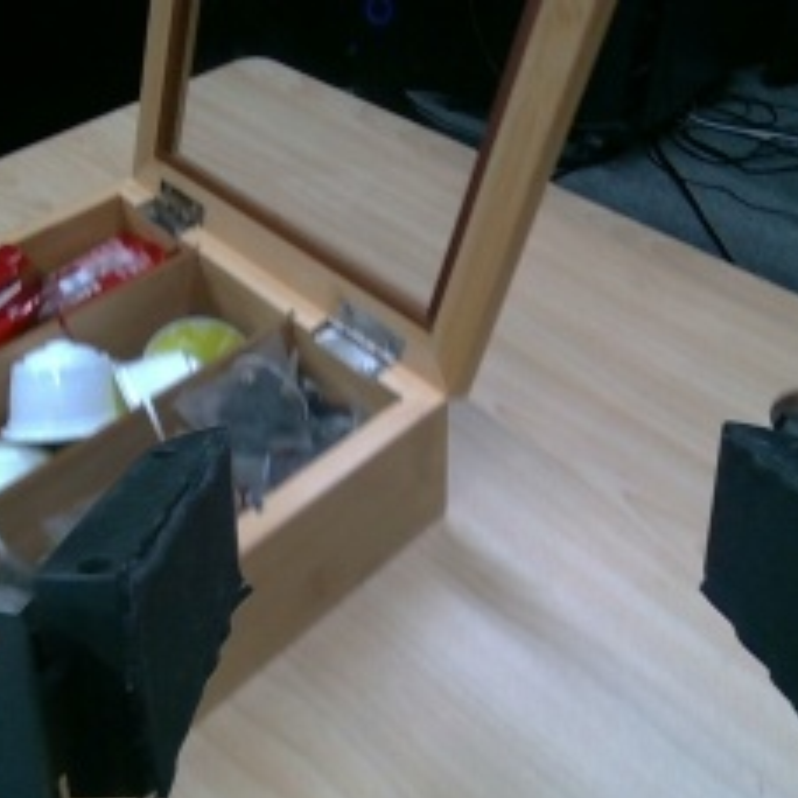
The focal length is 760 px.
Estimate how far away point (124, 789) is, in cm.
7.0
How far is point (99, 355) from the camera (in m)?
0.310
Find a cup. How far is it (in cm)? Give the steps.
Location: (61, 393)
Endpoints: (12, 392), (113, 392)
Apparent size = 113 - 12 = 101 px
Physical size ≈ 3.8 cm
Distance from the camera = focal length · physical size / apparent size = 760 · 3.8 / 101 = 28.6 cm
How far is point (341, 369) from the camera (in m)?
0.306
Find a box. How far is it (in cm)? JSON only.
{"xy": [379, 337], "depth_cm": 30.2}
